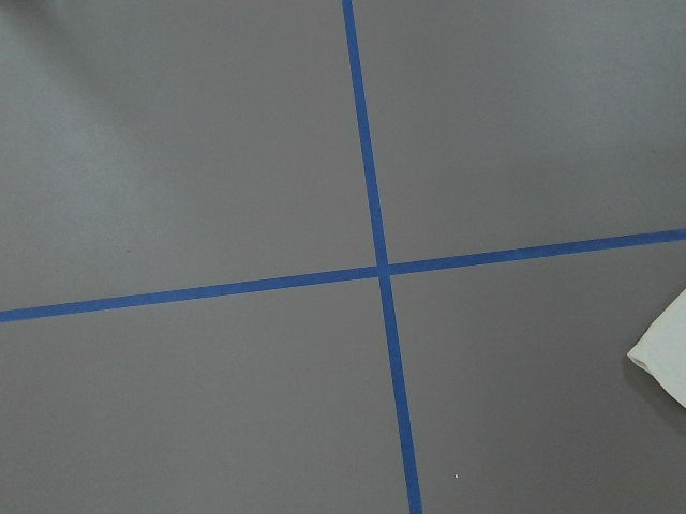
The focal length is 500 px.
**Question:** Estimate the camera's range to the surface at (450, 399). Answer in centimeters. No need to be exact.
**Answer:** roughly 41 cm

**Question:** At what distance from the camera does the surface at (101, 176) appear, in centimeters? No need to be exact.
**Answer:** roughly 47 cm

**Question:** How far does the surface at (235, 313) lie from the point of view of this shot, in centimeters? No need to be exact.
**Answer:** roughly 43 cm

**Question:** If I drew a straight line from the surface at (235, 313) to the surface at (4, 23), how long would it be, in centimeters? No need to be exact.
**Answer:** roughly 41 cm

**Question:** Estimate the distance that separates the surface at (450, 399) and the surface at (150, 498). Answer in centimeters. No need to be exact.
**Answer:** roughly 26 cm

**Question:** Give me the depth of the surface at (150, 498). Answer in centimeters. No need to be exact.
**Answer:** roughly 40 cm

